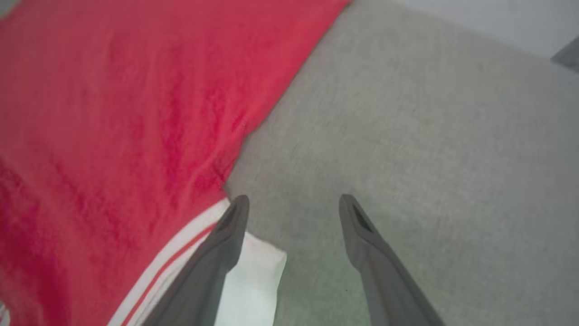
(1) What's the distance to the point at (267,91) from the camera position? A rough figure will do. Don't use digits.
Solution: Nineteen centimetres
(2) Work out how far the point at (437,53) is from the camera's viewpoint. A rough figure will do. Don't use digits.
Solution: Twenty-two centimetres
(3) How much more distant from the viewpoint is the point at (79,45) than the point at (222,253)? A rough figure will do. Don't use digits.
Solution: Thirteen centimetres
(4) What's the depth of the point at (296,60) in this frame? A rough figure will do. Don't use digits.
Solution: Twenty-one centimetres
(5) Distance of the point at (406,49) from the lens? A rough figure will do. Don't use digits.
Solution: Twenty-two centimetres
